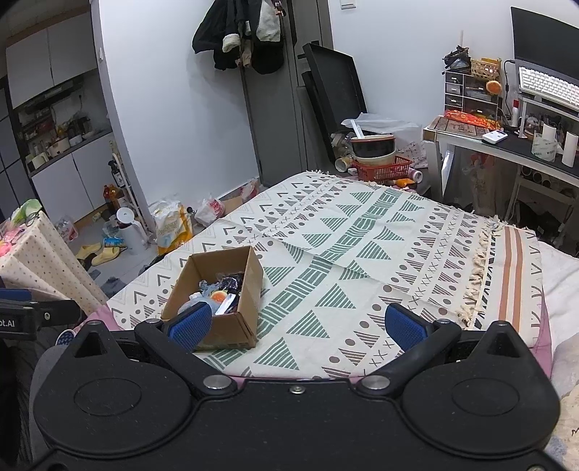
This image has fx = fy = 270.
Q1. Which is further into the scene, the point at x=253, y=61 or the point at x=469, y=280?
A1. point at x=253, y=61

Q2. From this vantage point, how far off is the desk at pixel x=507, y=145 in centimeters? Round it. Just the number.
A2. 54

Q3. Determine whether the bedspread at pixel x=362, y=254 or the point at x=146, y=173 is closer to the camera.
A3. bedspread at pixel x=362, y=254

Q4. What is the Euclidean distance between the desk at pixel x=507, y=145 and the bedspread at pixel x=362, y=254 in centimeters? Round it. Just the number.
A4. 52

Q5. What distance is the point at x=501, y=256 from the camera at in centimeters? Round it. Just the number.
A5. 50

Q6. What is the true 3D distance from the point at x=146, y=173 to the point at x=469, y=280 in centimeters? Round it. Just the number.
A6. 159

